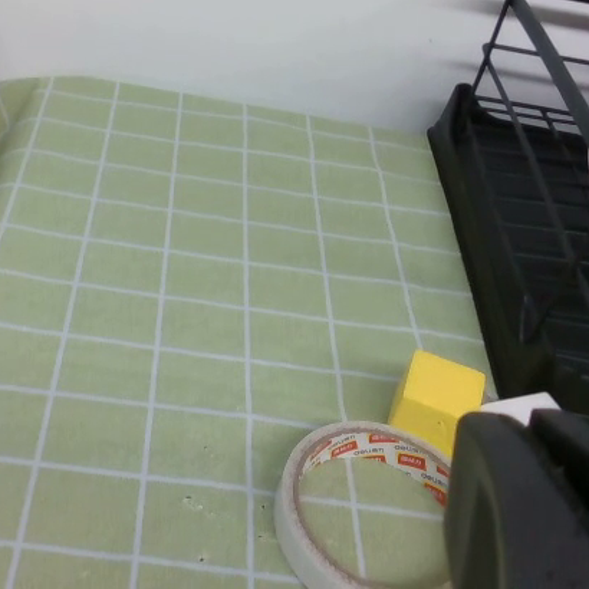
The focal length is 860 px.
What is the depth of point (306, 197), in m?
0.597
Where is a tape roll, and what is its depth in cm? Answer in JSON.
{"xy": [352, 438], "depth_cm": 41.9}
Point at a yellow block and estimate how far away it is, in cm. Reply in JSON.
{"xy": [438, 388], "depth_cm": 42.2}
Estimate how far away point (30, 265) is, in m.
0.499
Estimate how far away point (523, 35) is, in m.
0.663
